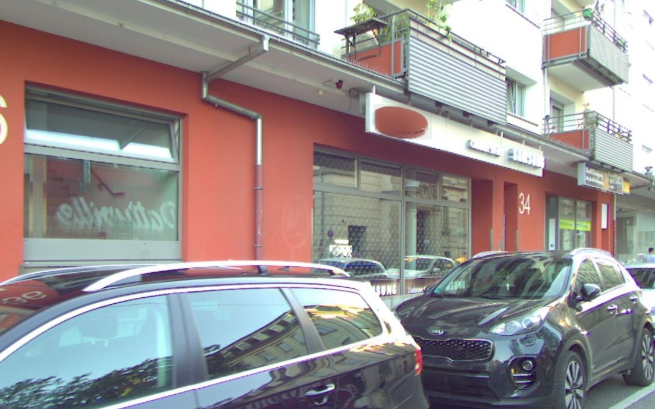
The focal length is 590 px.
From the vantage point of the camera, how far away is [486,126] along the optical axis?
13842 millimetres

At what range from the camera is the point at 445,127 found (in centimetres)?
1155

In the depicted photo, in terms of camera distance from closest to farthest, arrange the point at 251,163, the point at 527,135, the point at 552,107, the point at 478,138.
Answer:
1. the point at 251,163
2. the point at 478,138
3. the point at 527,135
4. the point at 552,107

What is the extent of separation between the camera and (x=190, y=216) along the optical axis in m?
8.25

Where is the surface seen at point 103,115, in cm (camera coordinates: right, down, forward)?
(-302, -118, 768)

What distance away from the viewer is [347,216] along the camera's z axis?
129 ft

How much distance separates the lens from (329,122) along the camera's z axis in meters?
10.8

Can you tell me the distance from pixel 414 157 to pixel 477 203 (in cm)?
421

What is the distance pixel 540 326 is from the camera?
562cm

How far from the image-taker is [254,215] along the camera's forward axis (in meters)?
9.26

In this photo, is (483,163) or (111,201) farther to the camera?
(483,163)

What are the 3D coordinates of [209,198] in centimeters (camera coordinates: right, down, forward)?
(-174, -8, 854)

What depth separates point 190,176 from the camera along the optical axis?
829 cm

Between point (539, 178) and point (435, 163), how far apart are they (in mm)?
6155

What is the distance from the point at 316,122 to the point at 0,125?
556 centimetres

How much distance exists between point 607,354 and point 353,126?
20.0 ft

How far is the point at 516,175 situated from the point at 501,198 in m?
1.15

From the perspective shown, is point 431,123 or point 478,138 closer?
point 431,123

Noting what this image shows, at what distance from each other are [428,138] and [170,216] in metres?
4.95

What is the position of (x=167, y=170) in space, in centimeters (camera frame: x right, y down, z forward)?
(-236, -49, 848)

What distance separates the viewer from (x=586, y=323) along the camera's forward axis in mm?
6002

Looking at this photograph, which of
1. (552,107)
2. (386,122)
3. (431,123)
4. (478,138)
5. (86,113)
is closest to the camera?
(86,113)

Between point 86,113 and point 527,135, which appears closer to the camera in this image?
point 86,113
